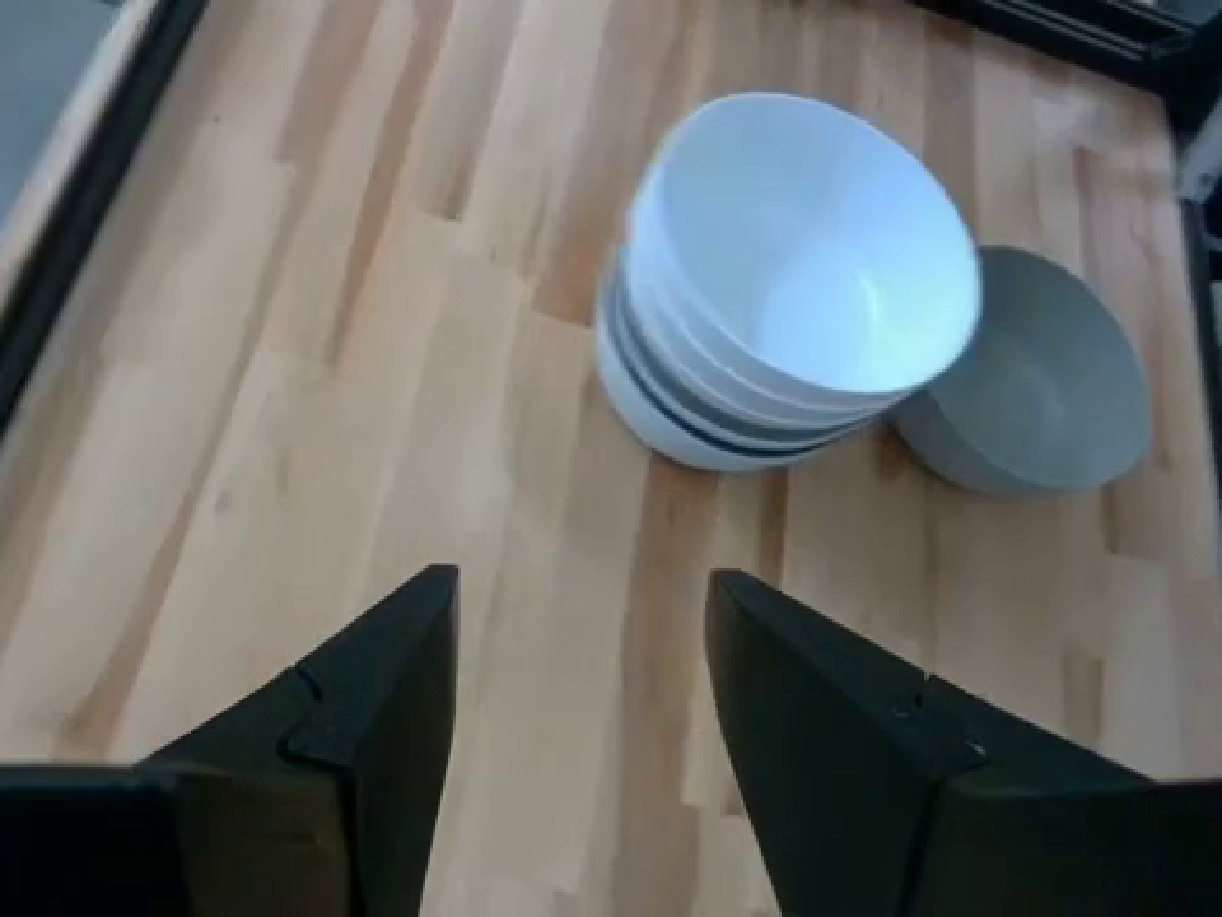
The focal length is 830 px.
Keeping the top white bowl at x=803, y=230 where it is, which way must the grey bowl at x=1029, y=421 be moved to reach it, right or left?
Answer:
left
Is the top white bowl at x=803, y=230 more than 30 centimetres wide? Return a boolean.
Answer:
false
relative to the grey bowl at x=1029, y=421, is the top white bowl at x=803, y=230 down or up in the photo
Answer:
up
